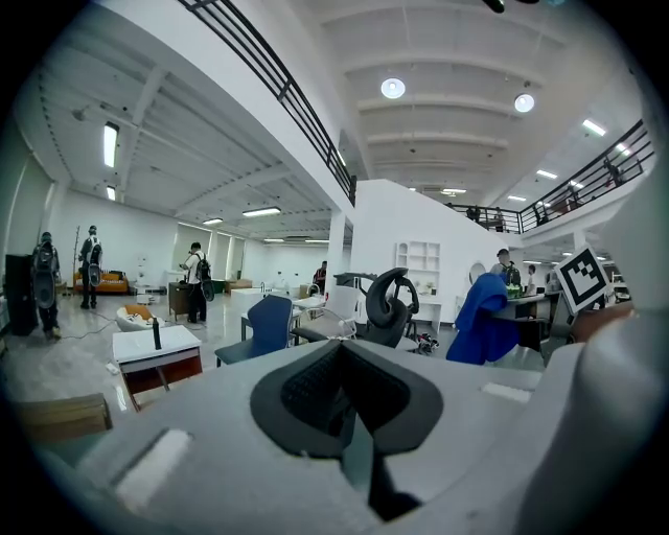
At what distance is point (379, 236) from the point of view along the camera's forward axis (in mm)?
3657

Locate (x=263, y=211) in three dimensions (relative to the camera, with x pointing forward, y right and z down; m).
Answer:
(3.165, -1.561, -1.146)

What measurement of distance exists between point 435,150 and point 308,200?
181.23 inches

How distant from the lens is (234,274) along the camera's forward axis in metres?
5.00

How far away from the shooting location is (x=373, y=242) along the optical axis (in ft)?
12.14

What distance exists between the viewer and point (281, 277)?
5.41 meters

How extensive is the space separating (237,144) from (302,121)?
1.05 metres

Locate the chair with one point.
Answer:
(390, 307)

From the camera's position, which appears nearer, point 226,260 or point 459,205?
point 459,205

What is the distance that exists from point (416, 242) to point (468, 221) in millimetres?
1463

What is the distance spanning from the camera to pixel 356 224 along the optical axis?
12.921ft

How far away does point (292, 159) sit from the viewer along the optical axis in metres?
1.70

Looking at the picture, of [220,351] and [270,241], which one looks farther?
[270,241]

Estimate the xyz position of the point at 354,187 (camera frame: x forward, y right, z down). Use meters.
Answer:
(4.147, 0.531, -2.150)

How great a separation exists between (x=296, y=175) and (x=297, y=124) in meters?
0.70

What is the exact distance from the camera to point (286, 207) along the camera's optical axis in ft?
12.38

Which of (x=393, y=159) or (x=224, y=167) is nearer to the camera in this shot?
(x=224, y=167)

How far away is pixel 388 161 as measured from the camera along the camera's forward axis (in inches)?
199.54
